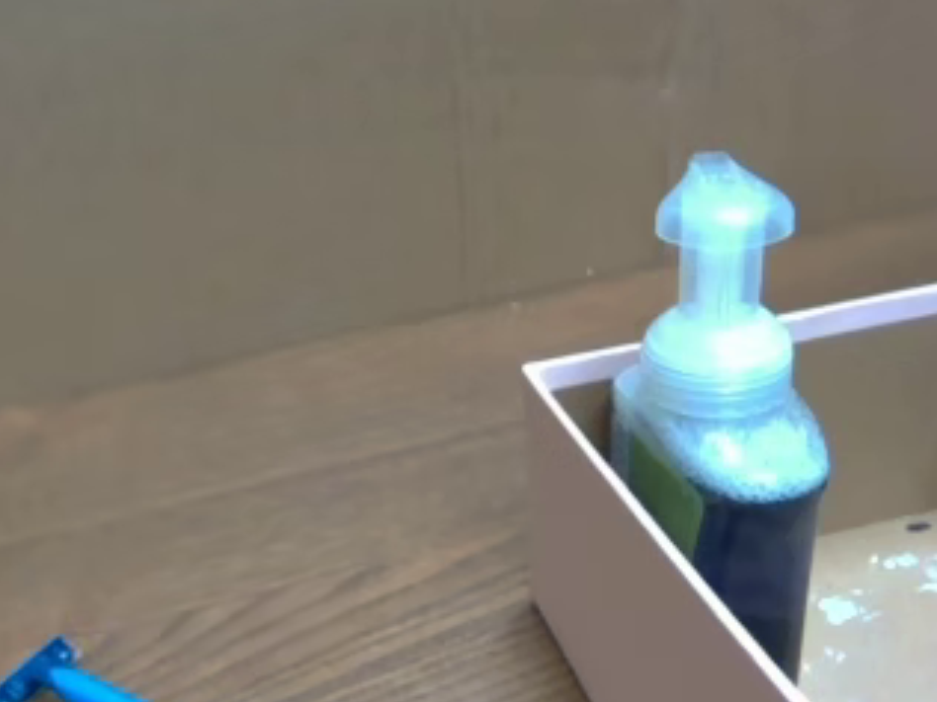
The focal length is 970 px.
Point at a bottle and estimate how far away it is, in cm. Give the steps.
Location: (722, 457)
Edges: (613, 408), (815, 419)
Apparent size = √((815 - 613)² + (419 - 408)²) = 202 px
Actual size ≈ 6.0 cm
Distance = focal length × actual size / apparent size = 970 × 6.0 / 202 = 28.8 cm
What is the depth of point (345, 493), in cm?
46.8
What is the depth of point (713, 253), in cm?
26.3
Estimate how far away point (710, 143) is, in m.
0.64
